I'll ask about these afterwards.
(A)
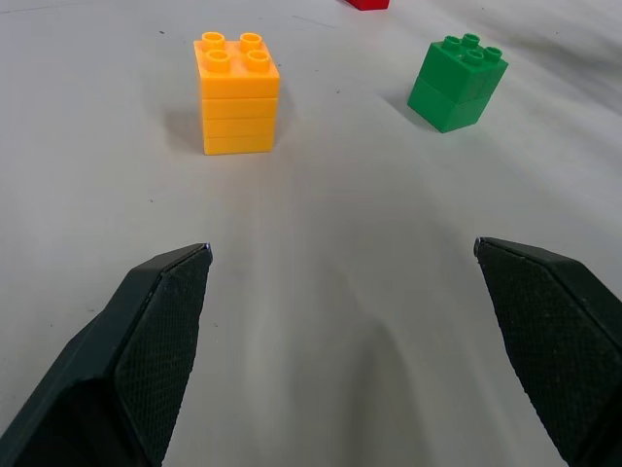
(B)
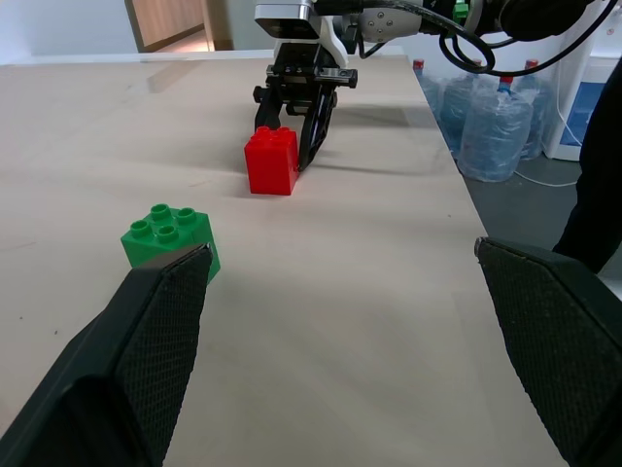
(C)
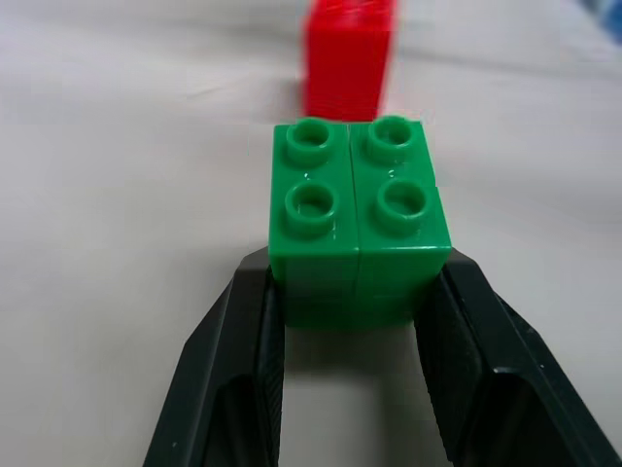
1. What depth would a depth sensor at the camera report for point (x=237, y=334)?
6.4 cm
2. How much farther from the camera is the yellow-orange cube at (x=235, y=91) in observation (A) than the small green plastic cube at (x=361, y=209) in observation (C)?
8.3 cm
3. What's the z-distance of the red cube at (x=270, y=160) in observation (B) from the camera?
26.3 cm
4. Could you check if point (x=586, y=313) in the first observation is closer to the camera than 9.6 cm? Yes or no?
yes
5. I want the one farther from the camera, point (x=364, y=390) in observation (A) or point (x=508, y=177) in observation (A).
point (x=508, y=177) in observation (A)
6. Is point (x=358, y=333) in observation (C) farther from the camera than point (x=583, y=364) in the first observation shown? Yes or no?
yes
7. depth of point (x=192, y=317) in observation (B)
8.6 cm
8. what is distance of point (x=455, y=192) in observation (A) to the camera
18.0 cm
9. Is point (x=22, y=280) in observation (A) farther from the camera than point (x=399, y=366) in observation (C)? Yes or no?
yes
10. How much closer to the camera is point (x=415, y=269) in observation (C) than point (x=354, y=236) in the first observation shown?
8.0 cm
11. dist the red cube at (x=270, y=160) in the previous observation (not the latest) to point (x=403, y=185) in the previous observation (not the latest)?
9.7 cm
